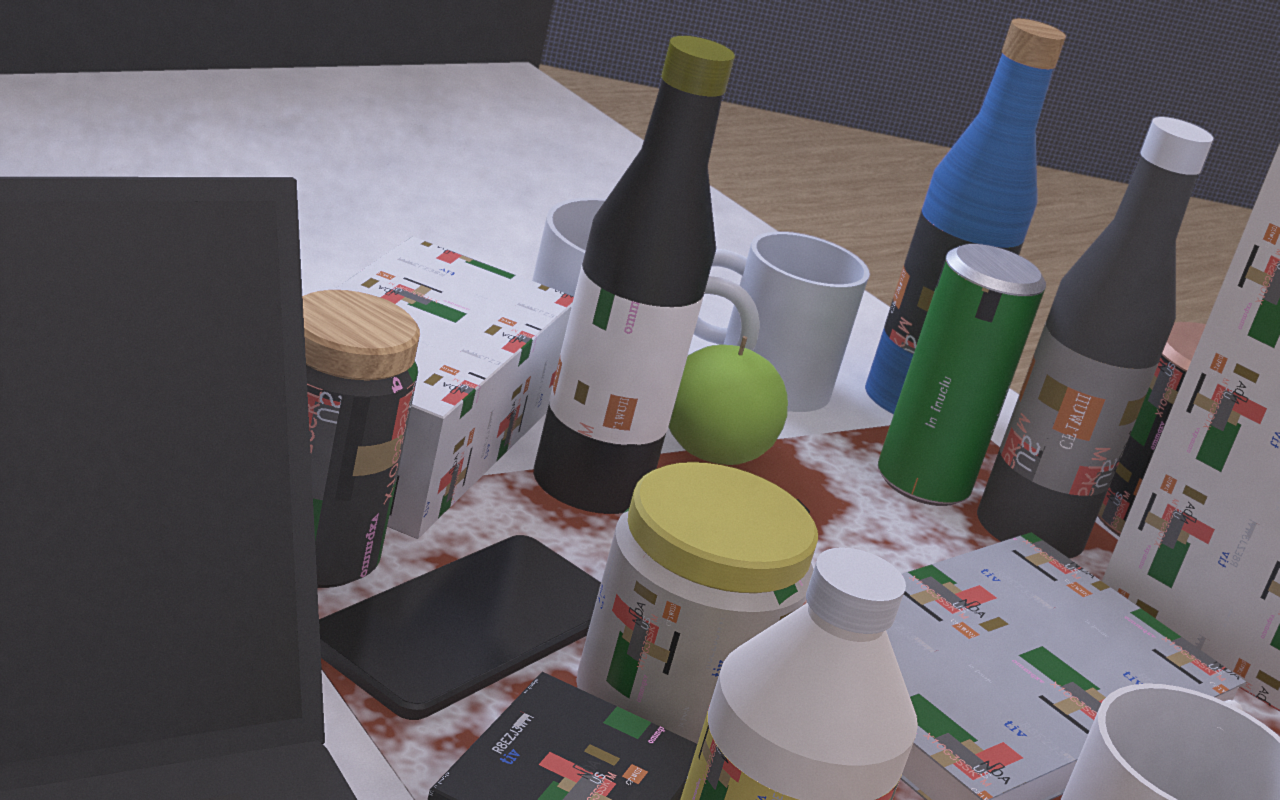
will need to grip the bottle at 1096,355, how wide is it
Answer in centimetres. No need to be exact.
6 centimetres
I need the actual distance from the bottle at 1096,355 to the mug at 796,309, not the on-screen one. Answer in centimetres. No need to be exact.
18 centimetres
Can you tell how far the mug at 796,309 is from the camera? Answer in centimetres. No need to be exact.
108 centimetres
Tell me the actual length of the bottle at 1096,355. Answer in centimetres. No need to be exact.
22 centimetres
